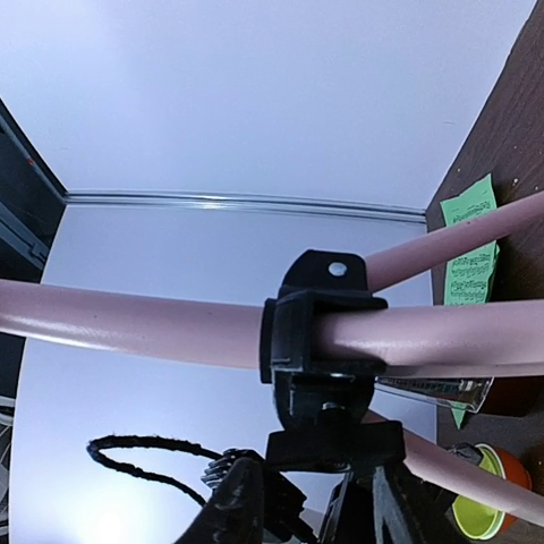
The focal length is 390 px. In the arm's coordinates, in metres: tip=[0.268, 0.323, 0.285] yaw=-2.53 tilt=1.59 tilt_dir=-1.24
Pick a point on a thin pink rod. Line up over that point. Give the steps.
Thin pink rod: pixel (188, 331)
Going straight down, the gripper lands: right of the picture
Offset right in the picture ≈ 0.036 m, after correcting for the viewing angle (in raw pixels, the point is left of the landing spot)
Offset up in the picture ≈ 0.009 m
Picture right, in the arm's axes = (cos(yaw), sin(yaw)) = (cos(-2.53), sin(-2.53)) = (-0.819, -0.574)
Picture up, in the arm's axes = (-sin(yaw), cos(yaw)) = (0.574, -0.819)
Move = offset right * picture right + offset up * picture up = 0.036 * (-0.819, -0.574) + 0.009 * (0.574, -0.819) = (-0.024, -0.028) m
Target = tip + move = (0.268, 0.323) + (-0.024, -0.028) = (0.244, 0.295) m
Distance to move = sqrt((-0.024)^2 + (-0.028)^2) = 0.037 m
Lined up already (within 0.02 m)? 0.037 >= 0.02, so no
